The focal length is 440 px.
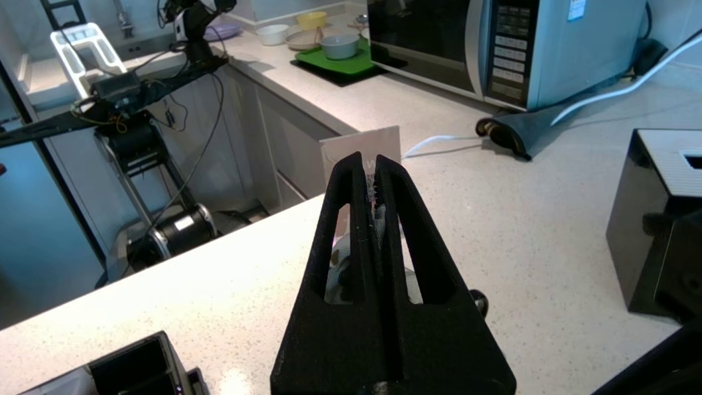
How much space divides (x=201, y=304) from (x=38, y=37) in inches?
66.63

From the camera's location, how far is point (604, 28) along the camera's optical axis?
80.1 cm

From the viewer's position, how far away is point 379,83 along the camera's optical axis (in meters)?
1.075

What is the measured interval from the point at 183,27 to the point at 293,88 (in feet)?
1.672

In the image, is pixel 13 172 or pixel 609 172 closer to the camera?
pixel 609 172

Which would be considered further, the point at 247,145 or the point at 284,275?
the point at 247,145

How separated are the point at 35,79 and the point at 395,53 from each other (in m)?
1.300

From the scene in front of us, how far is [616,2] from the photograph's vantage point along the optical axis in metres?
0.786

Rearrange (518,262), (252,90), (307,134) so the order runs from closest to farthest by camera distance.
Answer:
(518,262) < (307,134) < (252,90)

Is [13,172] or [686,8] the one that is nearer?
[686,8]

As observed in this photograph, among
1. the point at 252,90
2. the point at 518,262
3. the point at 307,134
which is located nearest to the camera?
the point at 518,262

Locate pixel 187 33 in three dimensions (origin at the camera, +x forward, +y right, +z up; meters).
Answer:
(1.354, -0.519, 0.521)

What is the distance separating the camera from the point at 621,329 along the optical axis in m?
0.461

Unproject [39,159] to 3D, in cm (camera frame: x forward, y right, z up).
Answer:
(139.9, -103.9, 12.6)

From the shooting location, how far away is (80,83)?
120.9 centimetres

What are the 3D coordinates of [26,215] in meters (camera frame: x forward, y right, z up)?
(1.445, -1.117, -0.064)

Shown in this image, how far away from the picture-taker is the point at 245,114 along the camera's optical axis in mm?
1630

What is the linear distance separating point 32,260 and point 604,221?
175.8 cm

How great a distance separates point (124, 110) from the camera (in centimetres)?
120.9

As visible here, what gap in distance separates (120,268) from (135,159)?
46.8 centimetres

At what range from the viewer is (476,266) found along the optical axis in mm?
552

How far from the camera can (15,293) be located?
152.9cm

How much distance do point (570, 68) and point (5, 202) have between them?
1.679 metres
